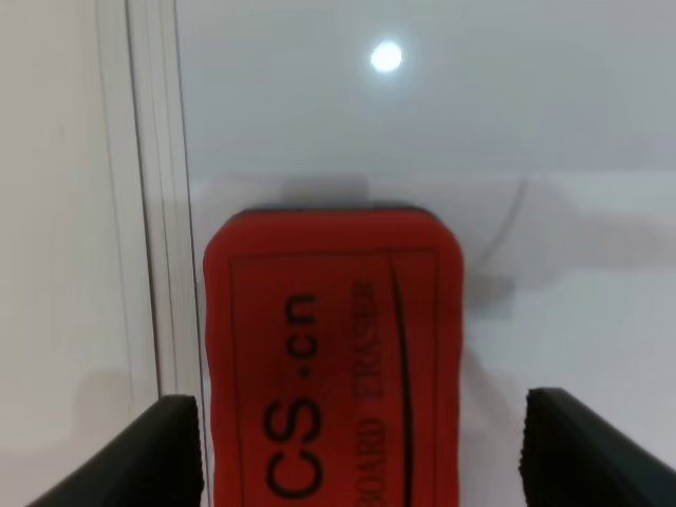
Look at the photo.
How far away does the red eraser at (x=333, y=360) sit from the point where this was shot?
The camera is 14.7 centimetres from the red eraser at (x=333, y=360).

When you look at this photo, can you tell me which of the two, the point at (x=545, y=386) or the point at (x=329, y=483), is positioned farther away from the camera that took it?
I'd go with the point at (x=545, y=386).

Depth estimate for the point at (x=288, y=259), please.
Approximately 14.4 centimetres.

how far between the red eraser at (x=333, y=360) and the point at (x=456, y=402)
The distance is about 3.1 centimetres.

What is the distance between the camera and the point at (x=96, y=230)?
Roughly 15.8 centimetres from the viewpoint.

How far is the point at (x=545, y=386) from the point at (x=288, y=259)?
Close to 8.1 centimetres.

